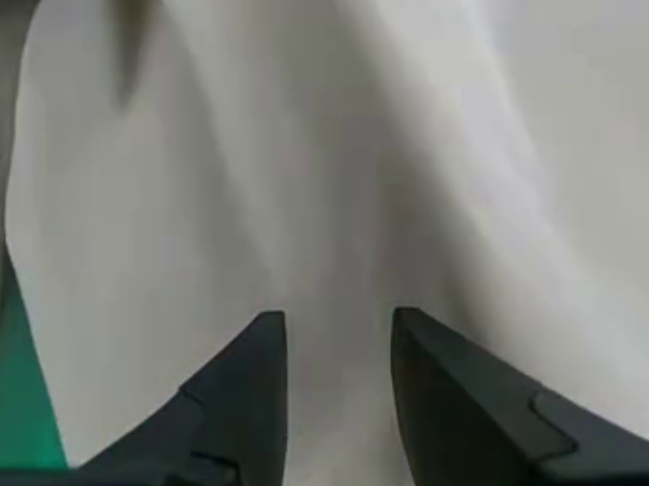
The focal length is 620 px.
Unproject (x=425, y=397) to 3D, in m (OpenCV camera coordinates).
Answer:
(0.015, 0.022, 0.091)

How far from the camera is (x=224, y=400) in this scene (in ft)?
0.232

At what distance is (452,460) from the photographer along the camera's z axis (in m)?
0.082

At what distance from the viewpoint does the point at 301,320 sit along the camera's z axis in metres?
0.132

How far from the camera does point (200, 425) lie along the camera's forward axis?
0.213 feet

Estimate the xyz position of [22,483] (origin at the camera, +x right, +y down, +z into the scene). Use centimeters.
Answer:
(-1.7, 1.4, 3.4)

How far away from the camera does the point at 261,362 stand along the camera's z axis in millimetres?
82

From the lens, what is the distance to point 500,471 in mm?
68

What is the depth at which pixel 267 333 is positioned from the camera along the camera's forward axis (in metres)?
0.092

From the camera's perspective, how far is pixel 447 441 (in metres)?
0.084

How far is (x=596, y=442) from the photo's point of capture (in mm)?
64
